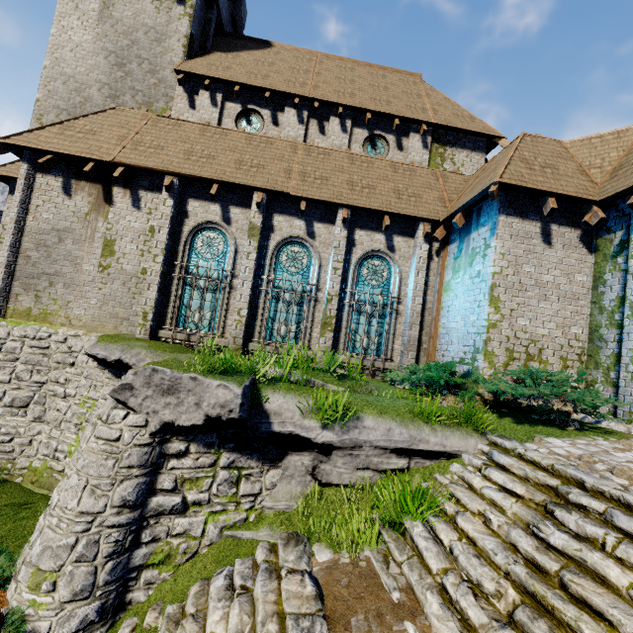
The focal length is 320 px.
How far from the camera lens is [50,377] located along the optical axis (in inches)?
387

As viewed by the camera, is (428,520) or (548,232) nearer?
(428,520)

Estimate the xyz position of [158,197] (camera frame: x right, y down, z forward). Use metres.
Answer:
(-5.51, -4.17, 11.06)

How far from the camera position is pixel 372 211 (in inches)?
441

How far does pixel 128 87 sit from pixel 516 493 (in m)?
19.8

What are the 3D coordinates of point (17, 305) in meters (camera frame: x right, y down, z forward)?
(-9.86, -0.37, 10.43)

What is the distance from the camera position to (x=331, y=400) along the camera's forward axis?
6.13m

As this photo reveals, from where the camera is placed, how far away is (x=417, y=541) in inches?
189

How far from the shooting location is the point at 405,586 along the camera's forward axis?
4391 mm

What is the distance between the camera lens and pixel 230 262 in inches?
435

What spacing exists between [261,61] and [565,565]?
21.0 metres

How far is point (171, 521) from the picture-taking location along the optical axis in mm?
5641

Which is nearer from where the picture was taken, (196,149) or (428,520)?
(428,520)

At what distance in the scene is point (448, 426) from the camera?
6.62m

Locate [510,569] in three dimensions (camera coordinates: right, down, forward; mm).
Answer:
(2407, 3130, 3920)

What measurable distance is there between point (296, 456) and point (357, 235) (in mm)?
7976

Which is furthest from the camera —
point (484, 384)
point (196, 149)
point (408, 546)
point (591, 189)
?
point (196, 149)

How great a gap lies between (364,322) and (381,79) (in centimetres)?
1472

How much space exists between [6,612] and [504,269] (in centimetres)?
1204

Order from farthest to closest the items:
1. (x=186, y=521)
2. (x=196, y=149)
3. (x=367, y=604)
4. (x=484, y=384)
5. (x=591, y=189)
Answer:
(x=196, y=149)
(x=591, y=189)
(x=484, y=384)
(x=186, y=521)
(x=367, y=604)

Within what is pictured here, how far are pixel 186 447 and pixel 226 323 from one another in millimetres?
5596

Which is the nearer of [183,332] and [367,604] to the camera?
[367,604]

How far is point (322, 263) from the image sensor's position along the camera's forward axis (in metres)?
11.5
